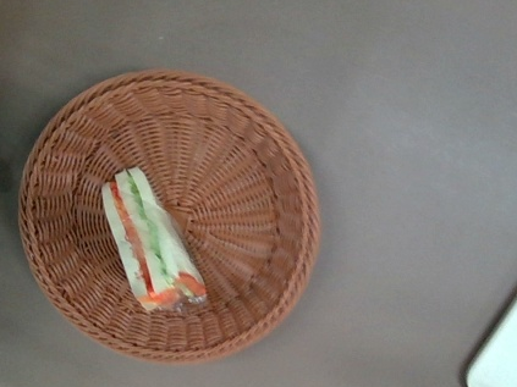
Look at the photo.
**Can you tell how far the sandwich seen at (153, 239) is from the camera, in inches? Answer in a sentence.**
From the viewpoint of this photo, the sandwich seen at (153, 239) is 16.7 in away.

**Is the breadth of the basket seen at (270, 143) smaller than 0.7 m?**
yes

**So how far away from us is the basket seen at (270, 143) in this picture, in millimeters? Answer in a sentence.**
In camera coordinates, the basket seen at (270, 143) has a depth of 450 mm.

